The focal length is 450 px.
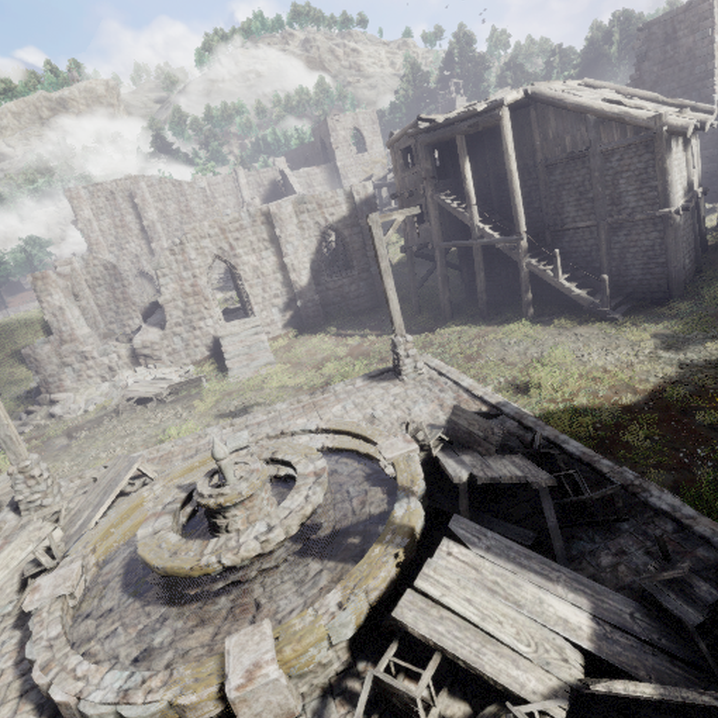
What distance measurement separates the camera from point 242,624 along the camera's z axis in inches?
232

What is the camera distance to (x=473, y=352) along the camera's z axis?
18145 millimetres

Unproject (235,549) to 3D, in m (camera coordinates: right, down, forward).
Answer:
(-1.67, 2.60, 6.38)

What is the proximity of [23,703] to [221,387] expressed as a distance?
15.9 meters

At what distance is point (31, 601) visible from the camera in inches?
275

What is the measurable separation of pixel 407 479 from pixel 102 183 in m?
44.1

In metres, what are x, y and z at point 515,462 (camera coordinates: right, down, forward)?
(2.66, 1.73, 7.53)

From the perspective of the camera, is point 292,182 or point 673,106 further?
point 292,182

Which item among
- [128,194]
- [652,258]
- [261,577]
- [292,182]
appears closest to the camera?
[261,577]

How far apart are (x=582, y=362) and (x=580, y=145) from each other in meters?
9.64

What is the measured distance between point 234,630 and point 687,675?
502 centimetres

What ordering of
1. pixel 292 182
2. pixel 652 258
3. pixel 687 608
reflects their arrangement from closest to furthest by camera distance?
pixel 687 608 → pixel 652 258 → pixel 292 182

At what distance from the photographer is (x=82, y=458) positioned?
59.6 ft

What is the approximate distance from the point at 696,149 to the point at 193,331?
26.5m

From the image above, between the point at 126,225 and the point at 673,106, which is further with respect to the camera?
the point at 126,225

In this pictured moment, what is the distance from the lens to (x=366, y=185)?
26542 mm

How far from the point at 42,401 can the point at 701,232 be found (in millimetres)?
33870

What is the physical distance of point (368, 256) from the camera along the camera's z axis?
2772cm

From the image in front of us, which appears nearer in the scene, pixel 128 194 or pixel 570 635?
pixel 570 635

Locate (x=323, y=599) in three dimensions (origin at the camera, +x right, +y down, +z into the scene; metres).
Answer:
(-0.42, 2.90, 5.61)

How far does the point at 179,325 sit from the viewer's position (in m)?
26.2

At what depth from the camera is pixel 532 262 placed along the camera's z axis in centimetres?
1917

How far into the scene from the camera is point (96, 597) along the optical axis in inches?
281
